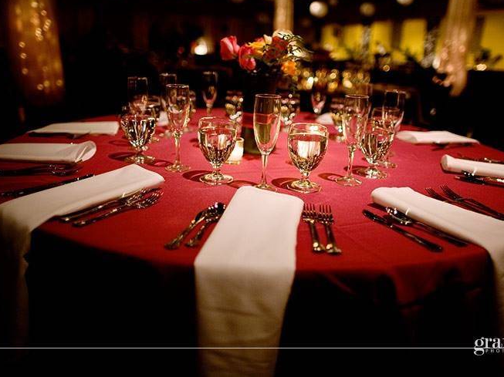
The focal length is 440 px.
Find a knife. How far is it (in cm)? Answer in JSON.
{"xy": [42, 187], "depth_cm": 93.5}
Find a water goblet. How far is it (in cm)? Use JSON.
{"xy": [306, 153], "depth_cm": 98.4}
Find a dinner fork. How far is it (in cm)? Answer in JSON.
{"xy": [123, 208], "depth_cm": 87.0}
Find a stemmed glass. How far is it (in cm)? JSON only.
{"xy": [266, 130], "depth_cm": 101.7}
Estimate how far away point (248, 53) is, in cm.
121.4
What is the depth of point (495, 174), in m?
1.152
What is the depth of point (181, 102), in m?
1.224
